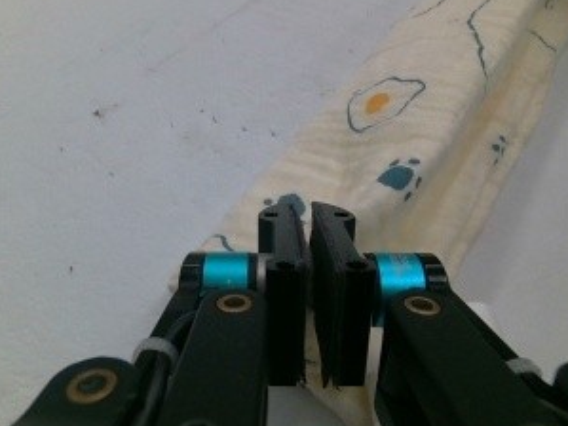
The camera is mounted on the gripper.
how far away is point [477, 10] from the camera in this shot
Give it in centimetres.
About 20.2 centimetres.
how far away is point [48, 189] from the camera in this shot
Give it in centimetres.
About 17.2 centimetres.
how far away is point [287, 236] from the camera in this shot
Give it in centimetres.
About 9.2 centimetres.
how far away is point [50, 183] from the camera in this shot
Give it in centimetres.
About 17.4 centimetres.
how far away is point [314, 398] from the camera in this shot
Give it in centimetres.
About 12.3 centimetres.
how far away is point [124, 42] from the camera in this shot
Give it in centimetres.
About 24.3 centimetres.
